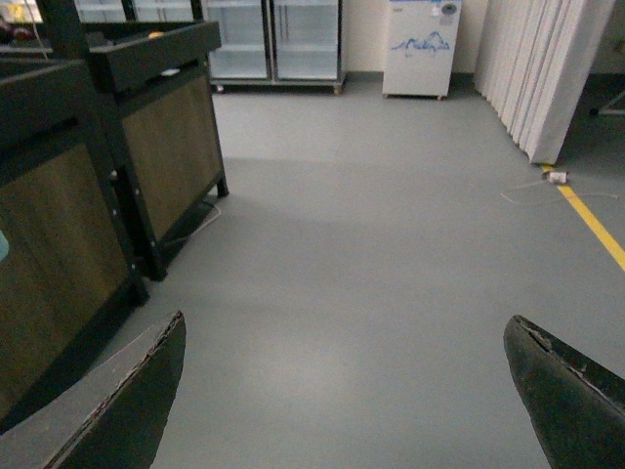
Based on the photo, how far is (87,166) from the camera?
3.214 ft

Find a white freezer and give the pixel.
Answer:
(421, 44)

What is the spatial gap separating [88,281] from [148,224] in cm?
28.1

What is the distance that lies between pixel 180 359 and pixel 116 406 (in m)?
0.025

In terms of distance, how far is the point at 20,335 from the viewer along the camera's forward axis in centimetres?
82.0

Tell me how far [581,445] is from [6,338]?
3.276 feet

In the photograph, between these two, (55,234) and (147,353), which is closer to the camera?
(147,353)

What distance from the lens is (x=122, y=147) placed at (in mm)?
1085

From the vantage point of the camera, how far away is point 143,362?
77 millimetres

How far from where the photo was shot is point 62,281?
3.029 feet

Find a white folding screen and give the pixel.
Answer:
(548, 69)

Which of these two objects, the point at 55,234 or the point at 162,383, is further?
the point at 55,234

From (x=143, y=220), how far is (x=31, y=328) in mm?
439

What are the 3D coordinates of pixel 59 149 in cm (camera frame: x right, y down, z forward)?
(-58.6, -20.9, 89.0)

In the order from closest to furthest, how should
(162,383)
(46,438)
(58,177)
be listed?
1. (46,438)
2. (162,383)
3. (58,177)

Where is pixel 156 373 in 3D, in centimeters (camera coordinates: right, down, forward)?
(-3.3, 2.9, 8.2)

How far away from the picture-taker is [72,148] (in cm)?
93.0

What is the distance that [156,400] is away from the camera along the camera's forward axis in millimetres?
83

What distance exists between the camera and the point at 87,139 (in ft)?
3.189
